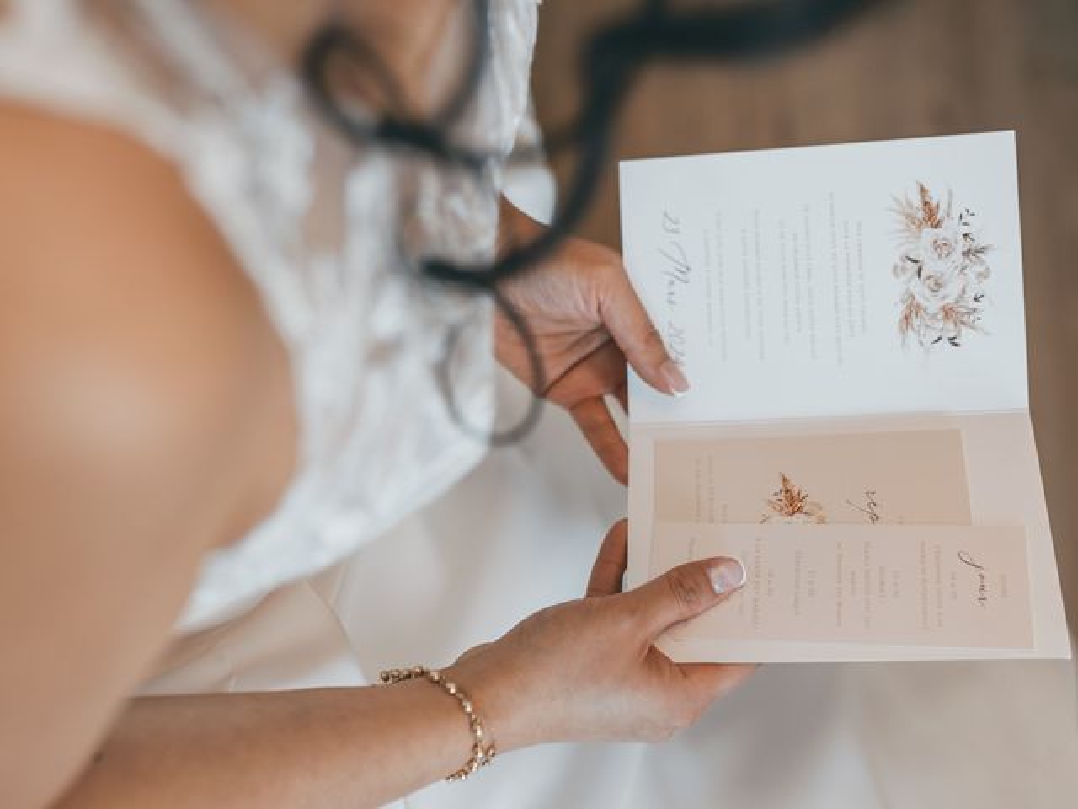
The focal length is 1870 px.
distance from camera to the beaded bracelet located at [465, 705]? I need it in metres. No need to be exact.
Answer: about 0.81 metres
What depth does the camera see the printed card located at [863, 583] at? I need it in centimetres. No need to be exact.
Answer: about 80 centimetres
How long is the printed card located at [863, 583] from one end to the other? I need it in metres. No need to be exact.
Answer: about 0.16 metres
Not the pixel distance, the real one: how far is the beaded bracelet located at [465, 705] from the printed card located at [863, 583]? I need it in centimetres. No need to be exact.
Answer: about 18 centimetres
